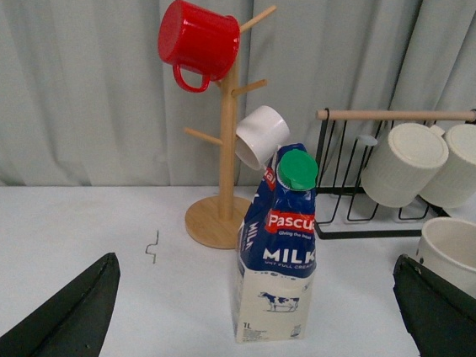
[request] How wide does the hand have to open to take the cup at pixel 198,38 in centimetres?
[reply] 8.7 cm
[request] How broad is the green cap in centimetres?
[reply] 3.1 cm
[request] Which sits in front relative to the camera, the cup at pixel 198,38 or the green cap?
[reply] The green cap
